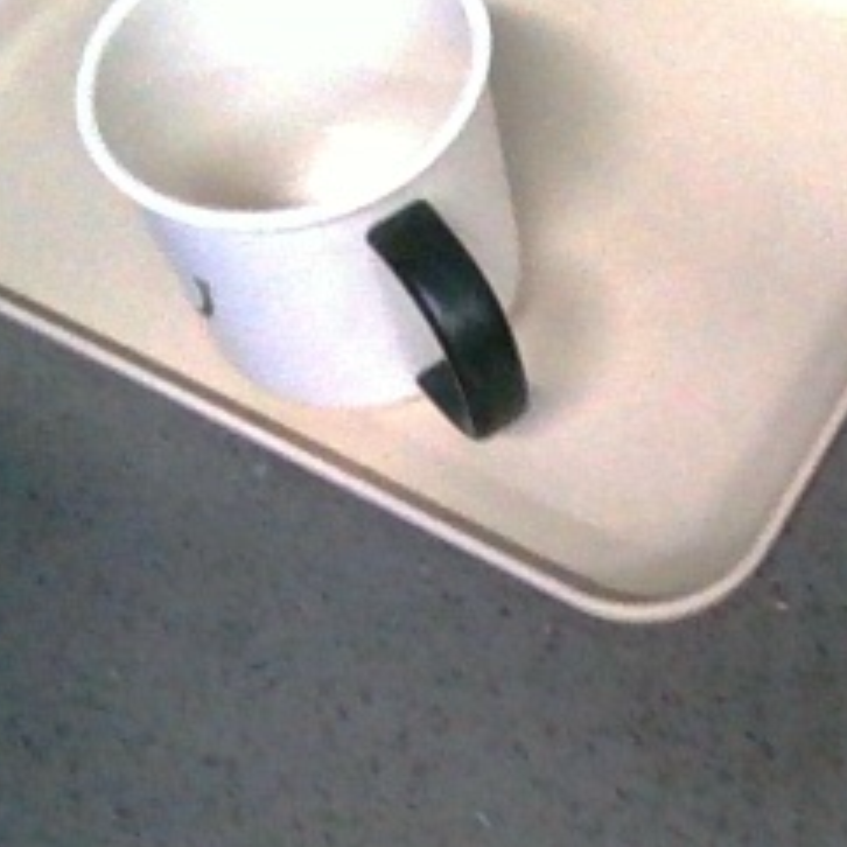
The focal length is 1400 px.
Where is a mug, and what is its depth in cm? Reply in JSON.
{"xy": [285, 85], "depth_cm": 36.3}
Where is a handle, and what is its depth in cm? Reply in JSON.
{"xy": [481, 386], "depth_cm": 31.5}
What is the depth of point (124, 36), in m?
0.325
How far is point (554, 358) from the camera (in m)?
0.373
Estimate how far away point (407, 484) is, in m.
0.361
